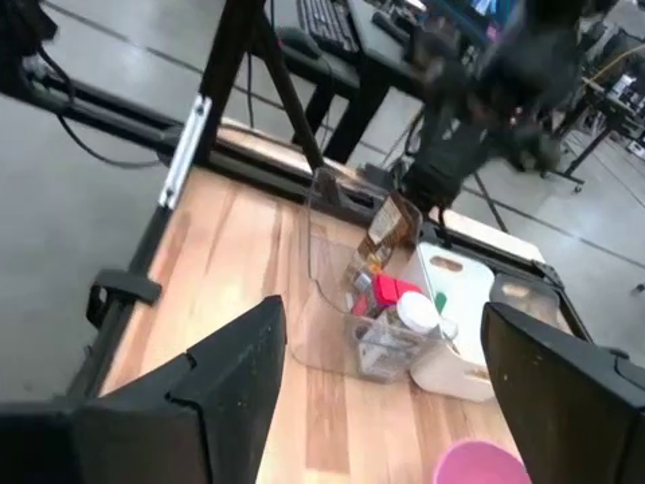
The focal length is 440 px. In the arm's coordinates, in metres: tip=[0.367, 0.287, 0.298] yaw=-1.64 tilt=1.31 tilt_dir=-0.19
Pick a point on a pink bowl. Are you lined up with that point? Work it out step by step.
Pink bowl: at (477, 463)
Going straight down, the gripper lands: below the image
Offset right in the image ≈ 0.248 m
Offset up in the image ≈ 0.132 m
Image right, in the arm's axes = (cos(yaw), sin(yaw)) = (cos(-1.64), sin(-1.64)) = (-0.069, -0.998)
Image up, in the arm's axes = (-sin(yaw), cos(yaw)) = (0.998, -0.069)
Move = offset right × image right + offset up × image up = 0.248 × (-0.069, -0.998) + 0.132 × (0.998, -0.069) = (0.115, -0.257) m
New position = tip + move = (0.367, 0.287) + (0.115, -0.257) = (0.482, 0.030) m
Distance to move = √(0.115² + (-0.257)²) = 0.282 m
Lined up (within 0.02 m)? 0.282 ≥ 0.02, so no
